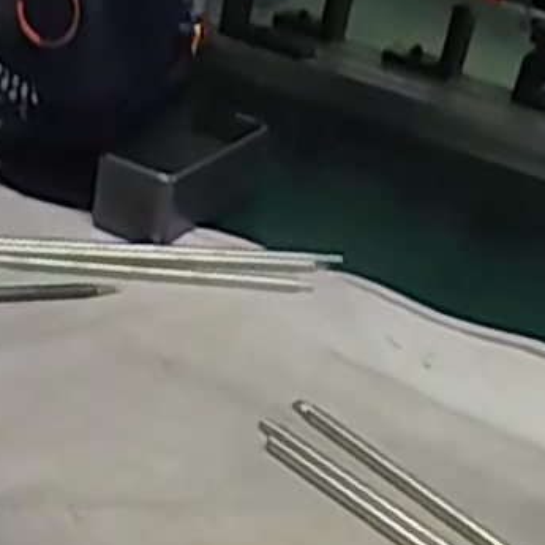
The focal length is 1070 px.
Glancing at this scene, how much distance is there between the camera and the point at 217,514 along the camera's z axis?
45.9 cm

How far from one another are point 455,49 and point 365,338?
1.399ft

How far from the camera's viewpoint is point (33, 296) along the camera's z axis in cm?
60.1

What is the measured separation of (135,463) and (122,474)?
11mm

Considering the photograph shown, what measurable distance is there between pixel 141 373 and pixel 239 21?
53.5cm

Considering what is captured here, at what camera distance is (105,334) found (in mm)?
577

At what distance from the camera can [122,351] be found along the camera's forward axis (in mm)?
559

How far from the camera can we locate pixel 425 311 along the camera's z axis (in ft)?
2.08

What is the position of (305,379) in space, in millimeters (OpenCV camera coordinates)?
(17, 56, 556)

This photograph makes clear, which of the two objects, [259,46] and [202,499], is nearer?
[202,499]

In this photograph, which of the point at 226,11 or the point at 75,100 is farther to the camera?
the point at 226,11

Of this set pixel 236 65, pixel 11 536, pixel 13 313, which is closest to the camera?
pixel 11 536

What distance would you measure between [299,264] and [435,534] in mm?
231

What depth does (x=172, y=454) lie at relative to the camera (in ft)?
1.61

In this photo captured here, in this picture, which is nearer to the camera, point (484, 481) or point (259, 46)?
point (484, 481)

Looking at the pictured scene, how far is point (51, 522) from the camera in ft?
1.43

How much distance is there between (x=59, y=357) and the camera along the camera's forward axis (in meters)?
0.55

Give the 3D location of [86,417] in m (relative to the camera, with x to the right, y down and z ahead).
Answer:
(-0.088, 0.068, 0.497)

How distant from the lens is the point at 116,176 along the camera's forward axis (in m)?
0.65

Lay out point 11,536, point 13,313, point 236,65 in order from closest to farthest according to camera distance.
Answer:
1. point 11,536
2. point 13,313
3. point 236,65

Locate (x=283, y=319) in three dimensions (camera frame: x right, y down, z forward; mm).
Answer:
(6, 27, 613)

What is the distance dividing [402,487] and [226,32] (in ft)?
1.94

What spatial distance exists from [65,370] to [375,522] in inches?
6.76
